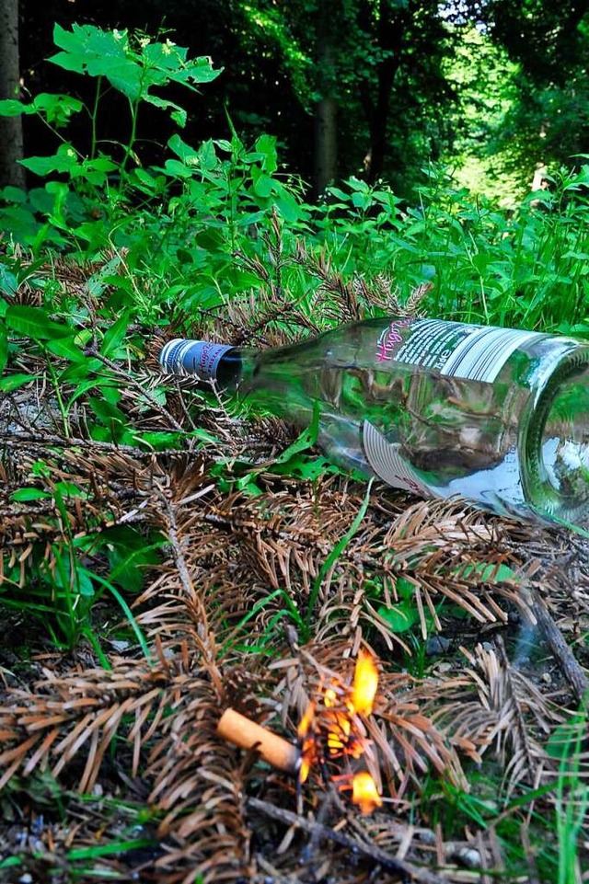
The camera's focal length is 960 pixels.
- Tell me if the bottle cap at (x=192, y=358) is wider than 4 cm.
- No
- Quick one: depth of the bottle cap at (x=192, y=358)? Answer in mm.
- 732 mm
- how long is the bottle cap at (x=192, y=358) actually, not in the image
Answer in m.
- 0.056 m
